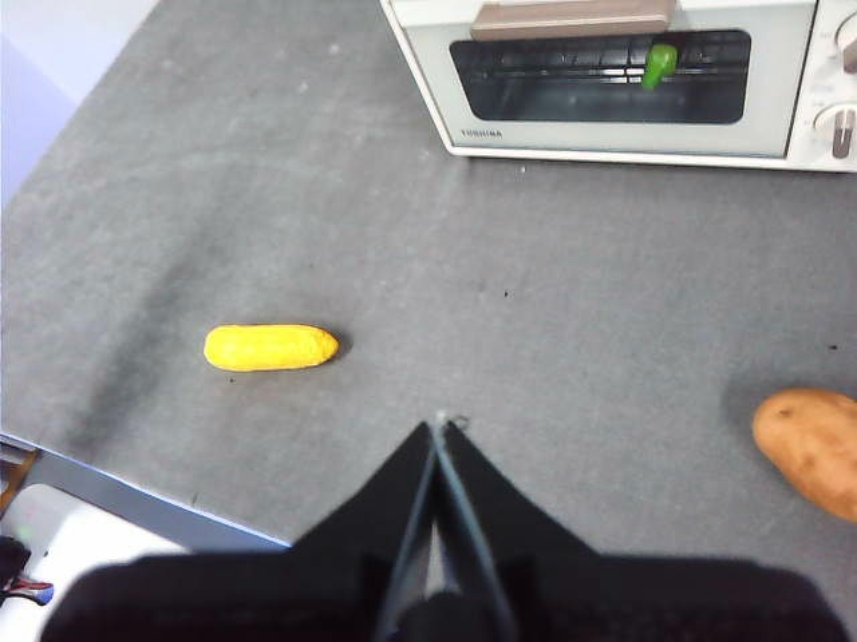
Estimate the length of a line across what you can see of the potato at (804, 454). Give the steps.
Real span ≈ 6.5 cm
Opposite edges: (804, 388), (804, 495)
Span in pixels = 495 - 388 = 107 px
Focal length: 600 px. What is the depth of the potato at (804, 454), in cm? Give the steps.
Depth = focal length * real span / span in pixels = 600 * 6.5 / 107 = 36.4 cm
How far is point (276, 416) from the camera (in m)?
0.550
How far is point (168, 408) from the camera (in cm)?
59.4
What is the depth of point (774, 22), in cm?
37.4
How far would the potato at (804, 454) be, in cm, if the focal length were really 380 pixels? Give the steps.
Depth = focal length * real span / span in pixels = 380 * 6.5 / 107 = 23.1 cm
